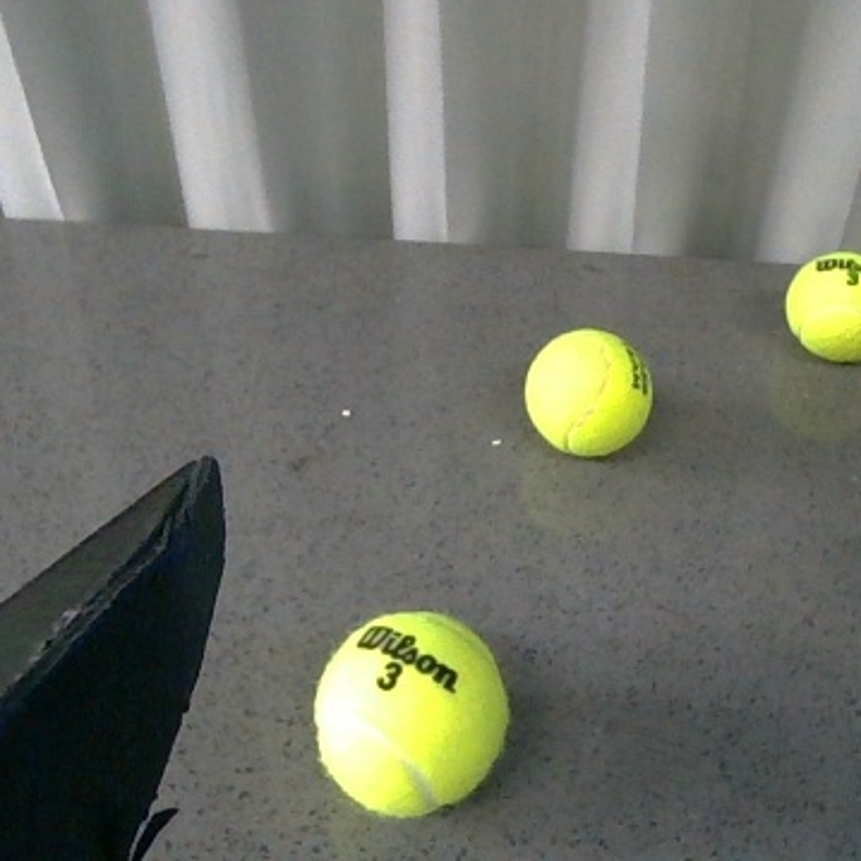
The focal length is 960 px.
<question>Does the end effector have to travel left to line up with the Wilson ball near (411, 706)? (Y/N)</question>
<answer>Y</answer>
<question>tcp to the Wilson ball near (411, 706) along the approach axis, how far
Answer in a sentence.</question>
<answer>The Wilson ball near (411, 706) lies ahead of the gripper tips, along the gripper axis, by 13.0 centimeters.</answer>
